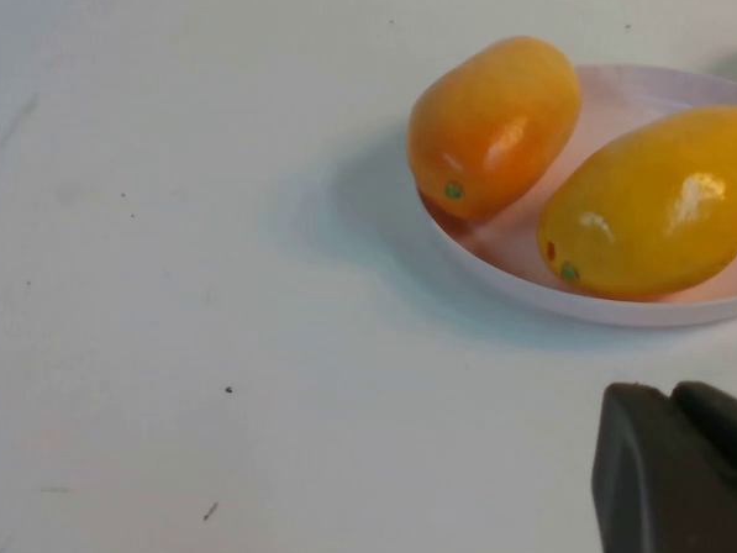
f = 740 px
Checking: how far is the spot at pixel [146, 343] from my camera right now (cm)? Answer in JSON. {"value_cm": 30.9}
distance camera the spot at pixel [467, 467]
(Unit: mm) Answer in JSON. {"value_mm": 246}
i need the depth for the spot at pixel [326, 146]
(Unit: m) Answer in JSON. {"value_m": 0.410}
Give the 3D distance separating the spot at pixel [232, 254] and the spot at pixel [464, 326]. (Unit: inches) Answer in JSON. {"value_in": 4.6}
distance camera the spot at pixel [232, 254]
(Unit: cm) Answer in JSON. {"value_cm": 34.6}
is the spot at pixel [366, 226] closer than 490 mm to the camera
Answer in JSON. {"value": true}
